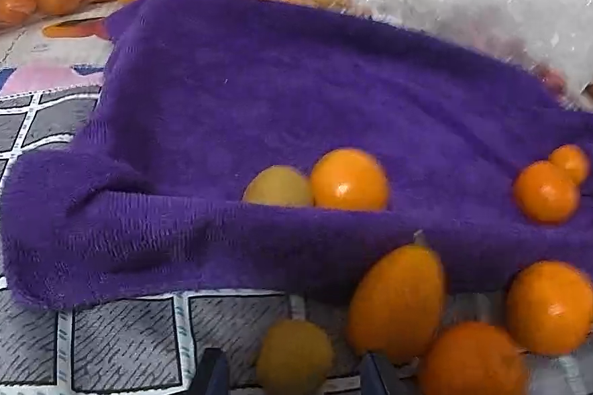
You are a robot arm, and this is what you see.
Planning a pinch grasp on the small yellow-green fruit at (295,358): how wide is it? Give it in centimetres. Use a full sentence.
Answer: The true width of the small yellow-green fruit at (295,358) is 2.6 centimetres.
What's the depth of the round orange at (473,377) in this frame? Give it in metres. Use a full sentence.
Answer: The range from the camera to the round orange at (473,377) is 0.116 metres.
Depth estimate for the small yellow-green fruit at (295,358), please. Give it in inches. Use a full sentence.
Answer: The distance between the lens and the small yellow-green fruit at (295,358) is 4.7 inches.
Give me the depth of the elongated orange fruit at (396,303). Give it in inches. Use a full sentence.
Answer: The elongated orange fruit at (396,303) is at a depth of 5.0 inches.
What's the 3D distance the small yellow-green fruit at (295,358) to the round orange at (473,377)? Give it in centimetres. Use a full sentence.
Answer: The direct distance between the small yellow-green fruit at (295,358) and the round orange at (473,377) works out to 5.6 centimetres.
